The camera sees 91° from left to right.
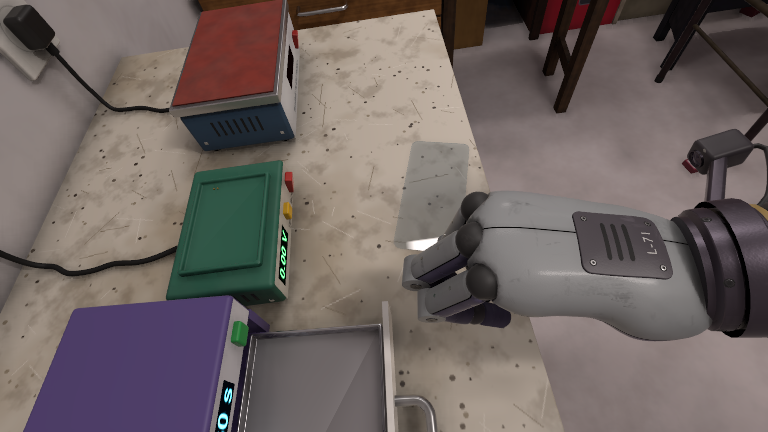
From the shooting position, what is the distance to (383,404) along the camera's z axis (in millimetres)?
293

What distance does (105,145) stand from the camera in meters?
0.519

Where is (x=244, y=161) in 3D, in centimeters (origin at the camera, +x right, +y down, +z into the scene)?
(-17.6, -6.9, 47.6)

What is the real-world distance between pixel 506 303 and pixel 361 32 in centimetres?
54.8

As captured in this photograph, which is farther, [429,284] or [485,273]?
[429,284]

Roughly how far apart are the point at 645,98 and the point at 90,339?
6.205 feet

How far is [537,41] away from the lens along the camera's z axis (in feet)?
5.952

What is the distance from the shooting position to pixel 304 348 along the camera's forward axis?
33.1 cm

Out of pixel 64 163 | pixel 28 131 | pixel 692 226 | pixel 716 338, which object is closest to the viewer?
pixel 692 226

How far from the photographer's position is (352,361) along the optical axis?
0.321m

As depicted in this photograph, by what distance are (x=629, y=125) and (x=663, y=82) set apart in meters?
0.313

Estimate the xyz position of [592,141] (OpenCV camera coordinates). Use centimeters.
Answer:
(80.1, -28.6, 145.2)

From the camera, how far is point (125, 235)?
0.432 metres

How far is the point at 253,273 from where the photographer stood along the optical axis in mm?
338

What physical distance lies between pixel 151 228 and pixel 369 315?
0.910ft

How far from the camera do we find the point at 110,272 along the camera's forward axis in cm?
40.7

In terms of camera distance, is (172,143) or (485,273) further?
(172,143)

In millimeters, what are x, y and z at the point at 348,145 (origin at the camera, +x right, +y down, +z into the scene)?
(-44, -88, 472)

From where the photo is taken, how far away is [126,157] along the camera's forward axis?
50.2 centimetres

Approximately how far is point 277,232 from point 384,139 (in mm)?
187

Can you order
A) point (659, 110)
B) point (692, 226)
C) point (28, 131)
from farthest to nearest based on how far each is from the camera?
point (659, 110) → point (28, 131) → point (692, 226)

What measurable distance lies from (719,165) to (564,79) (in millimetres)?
1399

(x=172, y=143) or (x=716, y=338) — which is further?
(x=716, y=338)
